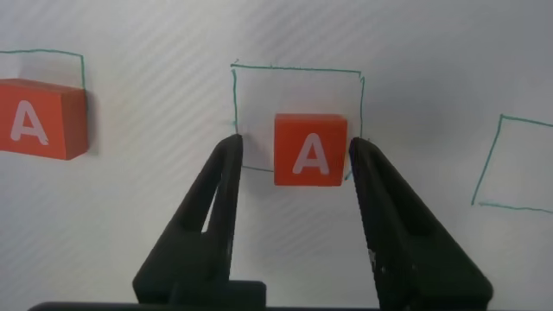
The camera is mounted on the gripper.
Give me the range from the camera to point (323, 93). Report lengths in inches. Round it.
5
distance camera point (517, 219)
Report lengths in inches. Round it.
6
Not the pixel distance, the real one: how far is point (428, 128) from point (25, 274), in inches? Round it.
9
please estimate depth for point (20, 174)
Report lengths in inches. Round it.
6
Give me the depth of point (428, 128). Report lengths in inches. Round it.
5
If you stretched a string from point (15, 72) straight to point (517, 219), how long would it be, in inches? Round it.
10
